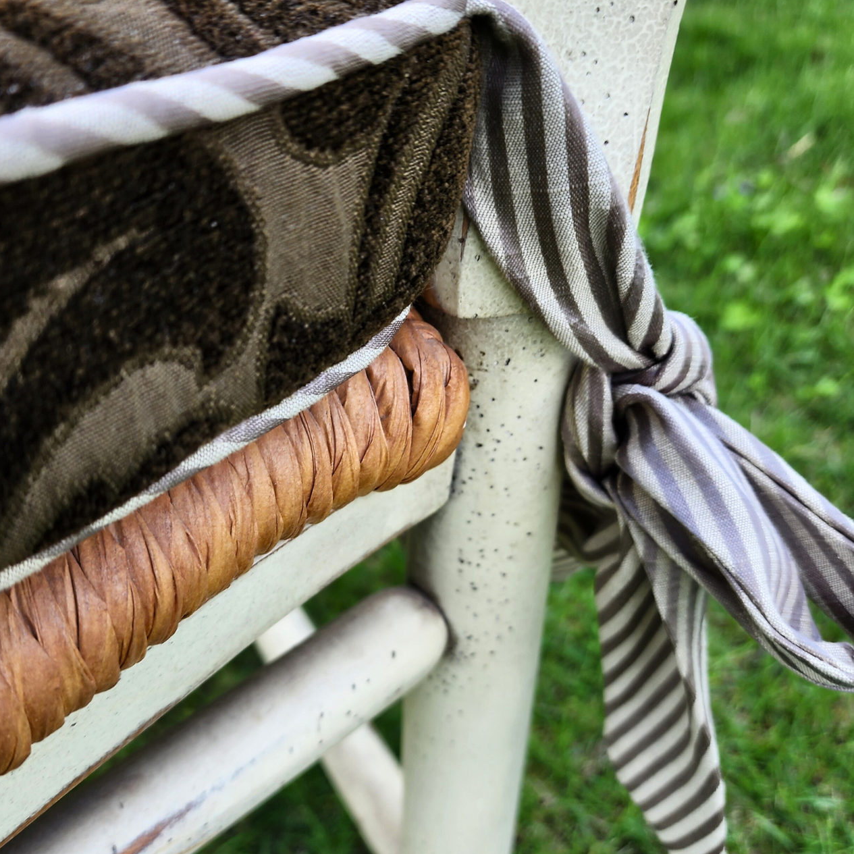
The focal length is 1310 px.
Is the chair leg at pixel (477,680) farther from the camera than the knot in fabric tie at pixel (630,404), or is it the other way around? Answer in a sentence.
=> The chair leg sits farther back.
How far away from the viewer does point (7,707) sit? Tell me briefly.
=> 34.8 centimeters from the camera.
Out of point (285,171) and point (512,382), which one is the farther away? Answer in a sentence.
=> Point (512,382) is more distant.
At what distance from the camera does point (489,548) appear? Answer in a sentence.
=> It's about 49.3 centimeters away.
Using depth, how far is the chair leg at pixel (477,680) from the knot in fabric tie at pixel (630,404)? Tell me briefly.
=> Around 14.2 centimeters, point to point.
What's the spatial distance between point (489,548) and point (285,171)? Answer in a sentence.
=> I get 19.2 centimeters.
